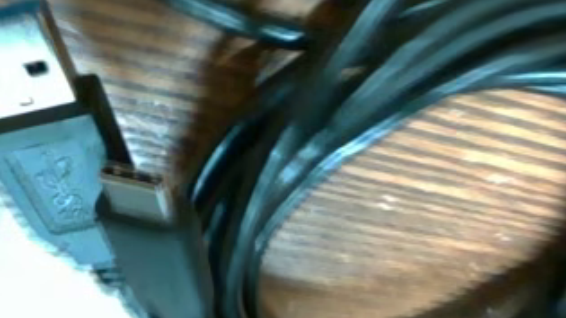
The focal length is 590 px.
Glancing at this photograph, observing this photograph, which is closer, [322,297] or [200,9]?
[200,9]

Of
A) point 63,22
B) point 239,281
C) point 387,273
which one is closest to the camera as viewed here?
point 63,22

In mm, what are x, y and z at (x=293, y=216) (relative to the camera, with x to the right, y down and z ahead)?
(2, 12, 127)

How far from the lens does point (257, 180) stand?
4.15 inches

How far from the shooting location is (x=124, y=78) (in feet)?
0.335

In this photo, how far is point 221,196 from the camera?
0.110 m

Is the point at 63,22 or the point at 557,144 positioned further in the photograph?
the point at 557,144

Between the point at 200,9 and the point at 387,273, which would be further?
the point at 387,273

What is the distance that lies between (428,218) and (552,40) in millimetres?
47

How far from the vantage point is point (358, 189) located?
127 millimetres

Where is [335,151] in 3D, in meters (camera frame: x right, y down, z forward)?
(0.009, -0.001, 0.108)

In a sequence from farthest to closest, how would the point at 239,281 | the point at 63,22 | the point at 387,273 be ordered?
the point at 387,273
the point at 239,281
the point at 63,22

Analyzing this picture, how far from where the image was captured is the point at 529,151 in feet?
0.426

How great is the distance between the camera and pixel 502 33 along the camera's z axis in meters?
0.105

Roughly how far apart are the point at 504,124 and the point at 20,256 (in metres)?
0.105

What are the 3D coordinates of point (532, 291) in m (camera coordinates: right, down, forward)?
(0.064, 0.034, 0.157)

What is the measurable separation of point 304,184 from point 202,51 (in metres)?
0.031

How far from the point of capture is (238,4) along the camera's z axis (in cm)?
9.9

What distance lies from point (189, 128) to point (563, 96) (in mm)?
70

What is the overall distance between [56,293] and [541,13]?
11.2 centimetres

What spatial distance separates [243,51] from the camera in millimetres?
104

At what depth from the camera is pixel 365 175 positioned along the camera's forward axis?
12.5cm
